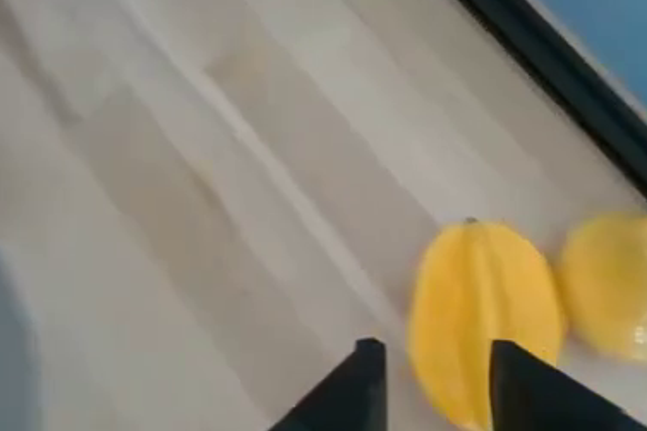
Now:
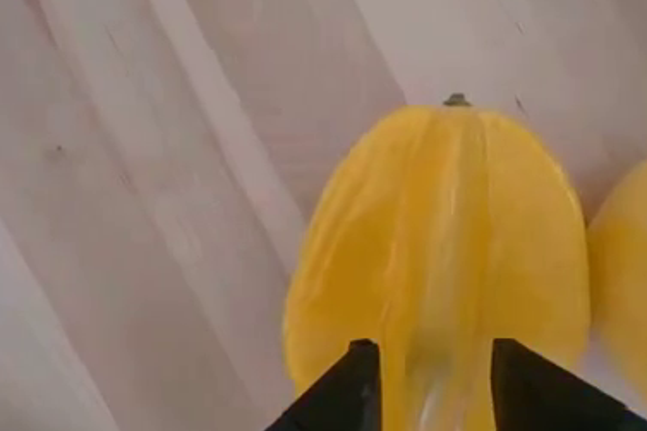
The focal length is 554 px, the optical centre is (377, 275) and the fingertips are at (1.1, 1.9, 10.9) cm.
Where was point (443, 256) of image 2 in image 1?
[482, 301]
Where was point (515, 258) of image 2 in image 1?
[518, 294]
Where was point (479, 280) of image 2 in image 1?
[502, 309]
